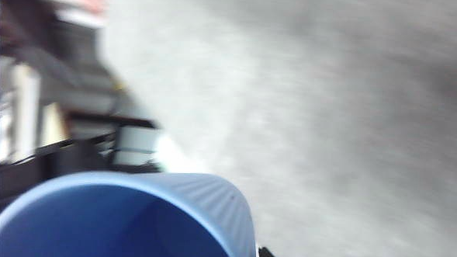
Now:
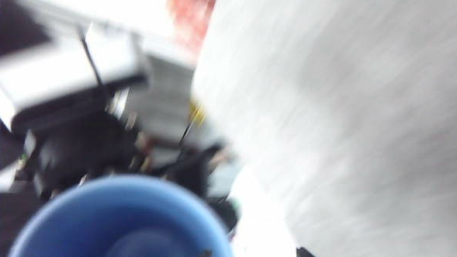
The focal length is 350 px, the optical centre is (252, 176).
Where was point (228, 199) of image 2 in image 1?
[152, 167]
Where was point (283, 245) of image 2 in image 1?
hidden
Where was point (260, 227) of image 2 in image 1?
hidden
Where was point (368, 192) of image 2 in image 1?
[286, 136]
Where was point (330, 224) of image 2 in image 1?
[254, 175]
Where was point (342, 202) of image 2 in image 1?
[263, 150]
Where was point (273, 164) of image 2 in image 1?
[192, 123]
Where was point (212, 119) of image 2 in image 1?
[126, 84]
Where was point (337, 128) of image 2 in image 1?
[251, 73]
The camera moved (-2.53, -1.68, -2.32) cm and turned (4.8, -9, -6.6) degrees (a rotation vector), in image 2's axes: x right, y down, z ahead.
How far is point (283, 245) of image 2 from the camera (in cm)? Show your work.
Same point in image 1: hidden, so can't triangulate
Depth by eye ~ 39.6 cm
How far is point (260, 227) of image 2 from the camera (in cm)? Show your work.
Same point in image 1: hidden, so can't triangulate
Depth by eye ~ 44.8 cm
